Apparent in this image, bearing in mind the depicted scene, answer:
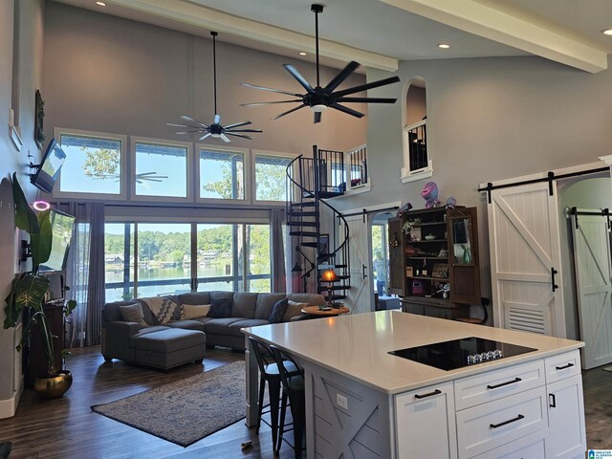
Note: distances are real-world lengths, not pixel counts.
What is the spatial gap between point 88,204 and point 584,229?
8081 mm

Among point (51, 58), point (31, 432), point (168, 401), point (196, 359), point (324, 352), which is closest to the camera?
point (324, 352)

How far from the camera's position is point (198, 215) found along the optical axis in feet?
28.3

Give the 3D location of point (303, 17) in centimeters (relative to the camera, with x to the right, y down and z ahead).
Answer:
(-3, -283, 521)

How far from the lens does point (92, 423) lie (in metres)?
3.81

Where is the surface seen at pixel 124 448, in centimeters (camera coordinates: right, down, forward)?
(-152, 184, 327)

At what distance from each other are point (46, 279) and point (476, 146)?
5834 mm

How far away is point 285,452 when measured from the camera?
10.0 ft

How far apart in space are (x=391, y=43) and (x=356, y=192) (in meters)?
3.19

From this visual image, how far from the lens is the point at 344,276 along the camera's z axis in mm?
8180

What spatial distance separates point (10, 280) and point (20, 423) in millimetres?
1444

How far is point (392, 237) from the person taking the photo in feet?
22.6

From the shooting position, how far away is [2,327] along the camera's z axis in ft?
13.3

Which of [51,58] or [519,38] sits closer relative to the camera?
[519,38]

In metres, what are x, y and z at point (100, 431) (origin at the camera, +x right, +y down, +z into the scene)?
(-1.90, 1.87, 3.62)

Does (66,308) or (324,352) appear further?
(66,308)

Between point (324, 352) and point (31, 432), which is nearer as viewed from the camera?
point (324, 352)

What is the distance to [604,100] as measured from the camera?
427cm

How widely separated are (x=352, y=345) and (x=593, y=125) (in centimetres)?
390

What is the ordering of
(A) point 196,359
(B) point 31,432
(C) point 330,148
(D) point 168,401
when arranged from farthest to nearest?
(C) point 330,148
(A) point 196,359
(D) point 168,401
(B) point 31,432

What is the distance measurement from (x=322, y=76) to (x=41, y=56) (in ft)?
20.1

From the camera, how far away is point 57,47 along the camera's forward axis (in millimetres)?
7367

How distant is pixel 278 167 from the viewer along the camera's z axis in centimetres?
959
